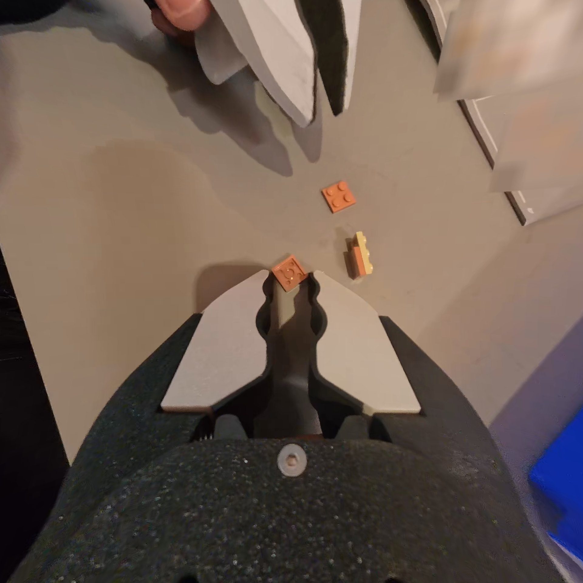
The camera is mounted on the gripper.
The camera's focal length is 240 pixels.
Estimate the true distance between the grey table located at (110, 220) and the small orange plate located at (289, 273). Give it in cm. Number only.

11.4

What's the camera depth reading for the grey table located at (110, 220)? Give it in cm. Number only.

15.0

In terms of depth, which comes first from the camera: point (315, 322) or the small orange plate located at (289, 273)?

point (315, 322)

